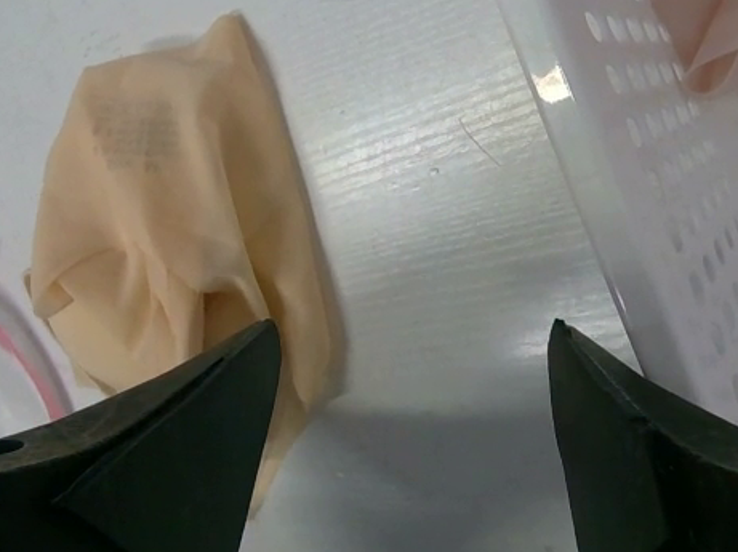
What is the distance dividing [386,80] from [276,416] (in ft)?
0.45

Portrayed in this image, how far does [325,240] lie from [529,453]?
4.44 inches

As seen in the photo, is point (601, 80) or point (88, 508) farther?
point (601, 80)

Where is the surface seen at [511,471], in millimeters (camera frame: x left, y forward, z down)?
(-54, 233, 73)

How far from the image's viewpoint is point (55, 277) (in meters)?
0.26

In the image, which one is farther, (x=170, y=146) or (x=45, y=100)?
(x=45, y=100)

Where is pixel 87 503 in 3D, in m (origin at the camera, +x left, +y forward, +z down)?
(0.031, 0.073, 0.025)

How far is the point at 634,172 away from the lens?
0.375ft

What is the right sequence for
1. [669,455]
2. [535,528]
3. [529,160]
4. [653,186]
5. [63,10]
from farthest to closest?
[63,10], [535,528], [529,160], [653,186], [669,455]

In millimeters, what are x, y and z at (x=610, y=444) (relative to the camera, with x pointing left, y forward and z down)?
(-37, 93, 26)

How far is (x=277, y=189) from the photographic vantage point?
0.805ft

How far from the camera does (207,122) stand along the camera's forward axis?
0.24m

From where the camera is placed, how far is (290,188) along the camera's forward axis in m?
0.25

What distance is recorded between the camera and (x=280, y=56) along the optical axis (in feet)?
0.81

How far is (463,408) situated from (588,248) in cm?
7.9

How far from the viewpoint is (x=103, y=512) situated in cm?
7.6

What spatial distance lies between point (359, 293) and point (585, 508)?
0.499ft

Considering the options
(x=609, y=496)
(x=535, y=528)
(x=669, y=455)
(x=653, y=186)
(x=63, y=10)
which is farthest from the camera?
(x=63, y=10)

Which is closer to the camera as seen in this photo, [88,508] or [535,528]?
[88,508]

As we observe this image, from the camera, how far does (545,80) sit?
0.11 meters

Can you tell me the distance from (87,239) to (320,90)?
10.9 cm

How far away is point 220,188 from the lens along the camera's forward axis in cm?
23.7

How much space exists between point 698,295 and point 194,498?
101mm
